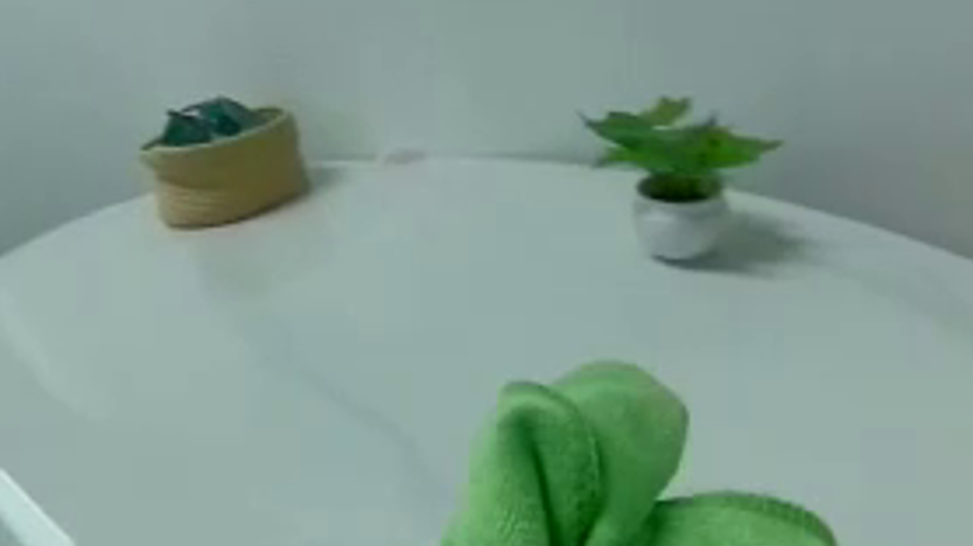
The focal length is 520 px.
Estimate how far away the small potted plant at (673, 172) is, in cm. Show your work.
True size ≈ 9.7 cm
Edges: (590, 120), (726, 206)
Apparent size = √((726 - 590)² + (206 - 120)²) = 161 px
Distance = focal length · true size / apparent size = 520 · 9.7 / 161 = 31.3 cm
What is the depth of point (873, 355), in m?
0.242
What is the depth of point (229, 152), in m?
0.463
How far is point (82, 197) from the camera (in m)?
0.948
